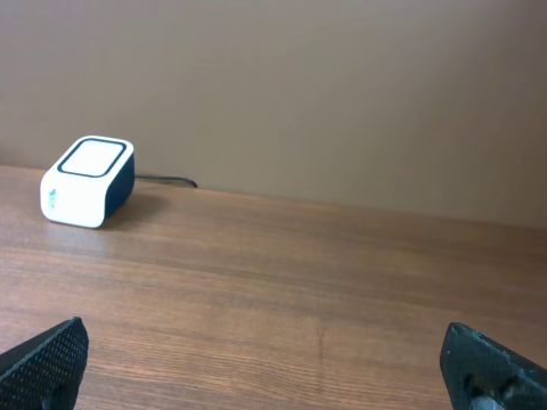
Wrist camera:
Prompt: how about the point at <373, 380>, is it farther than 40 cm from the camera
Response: no

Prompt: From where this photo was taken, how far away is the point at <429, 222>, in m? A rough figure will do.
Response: 0.63 m

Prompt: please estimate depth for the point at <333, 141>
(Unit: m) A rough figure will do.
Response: 0.61 m

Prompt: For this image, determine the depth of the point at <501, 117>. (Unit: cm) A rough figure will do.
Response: 58 cm

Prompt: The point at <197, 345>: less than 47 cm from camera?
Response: yes

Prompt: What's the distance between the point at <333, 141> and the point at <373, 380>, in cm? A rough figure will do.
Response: 38 cm

